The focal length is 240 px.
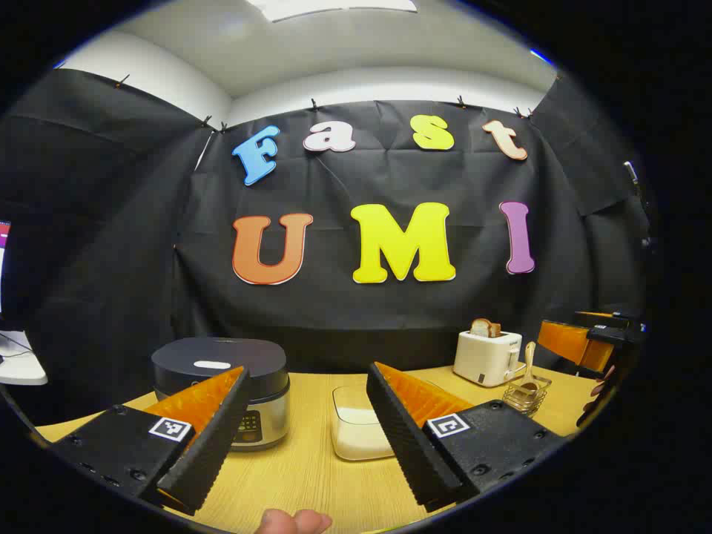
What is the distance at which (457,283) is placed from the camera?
70.8 centimetres

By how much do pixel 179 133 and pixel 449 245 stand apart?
1.319 metres

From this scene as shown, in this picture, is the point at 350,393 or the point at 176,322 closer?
the point at 350,393

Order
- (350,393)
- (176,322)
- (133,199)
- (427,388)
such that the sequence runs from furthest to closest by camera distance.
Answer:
(176,322), (133,199), (350,393), (427,388)

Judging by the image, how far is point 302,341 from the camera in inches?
28.19

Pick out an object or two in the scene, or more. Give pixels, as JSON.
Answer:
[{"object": "shut rice cooker", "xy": [223, 353]}]

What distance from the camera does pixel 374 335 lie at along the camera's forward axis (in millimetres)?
713

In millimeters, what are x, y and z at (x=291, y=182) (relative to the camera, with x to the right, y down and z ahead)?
(-245, -382, 852)

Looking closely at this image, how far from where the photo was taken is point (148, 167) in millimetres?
607

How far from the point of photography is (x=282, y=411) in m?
0.267

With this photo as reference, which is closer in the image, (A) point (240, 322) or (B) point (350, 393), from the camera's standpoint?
(B) point (350, 393)

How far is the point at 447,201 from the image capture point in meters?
0.742

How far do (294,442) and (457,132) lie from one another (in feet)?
4.041

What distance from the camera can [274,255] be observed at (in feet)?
2.573

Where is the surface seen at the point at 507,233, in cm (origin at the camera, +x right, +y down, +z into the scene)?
(54.7, -13.3, 70.2)

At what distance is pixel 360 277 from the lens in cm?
74.5

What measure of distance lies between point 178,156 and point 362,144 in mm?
852

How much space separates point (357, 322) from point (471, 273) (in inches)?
16.16
